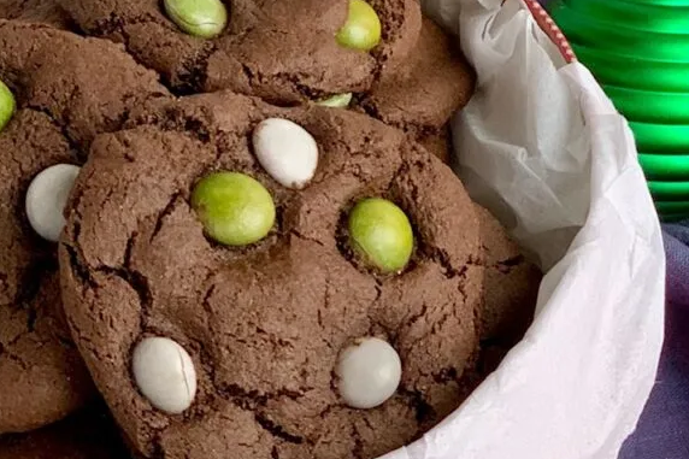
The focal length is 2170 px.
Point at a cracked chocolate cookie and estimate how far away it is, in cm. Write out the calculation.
Location: (271, 289)
Edge pixels: (64, 241), (478, 341)
Size in pixels = √((478 - 64)² + (341 - 241)²) = 426 px
Actual size ≈ 7.6 cm
Distance = focal length × actual size / size in pixels = 2170 × 7.6 / 426 = 38.7 cm
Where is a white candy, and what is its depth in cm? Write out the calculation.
Location: (164, 374)
Edge pixels: (146, 337), (184, 411)
Size in pixels = √((184 - 146)² + (411 - 337)²) = 83 px
Actual size ≈ 1.4 cm
Distance = focal length × actual size / size in pixels = 2170 × 1.4 / 83 = 36.6 cm
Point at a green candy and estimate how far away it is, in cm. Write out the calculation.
Location: (233, 209)
Edge pixels: (194, 187), (270, 228)
Size in pixels = √((270 - 194)² + (228 - 187)²) = 86 px
Actual size ≈ 1.6 cm
Distance = focal length × actual size / size in pixels = 2170 × 1.6 / 86 = 40.4 cm
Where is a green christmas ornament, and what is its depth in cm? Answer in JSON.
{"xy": [676, 71], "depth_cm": 49.2}
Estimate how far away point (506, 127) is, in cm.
45.9
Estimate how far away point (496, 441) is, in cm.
37.8
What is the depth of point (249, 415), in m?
0.380
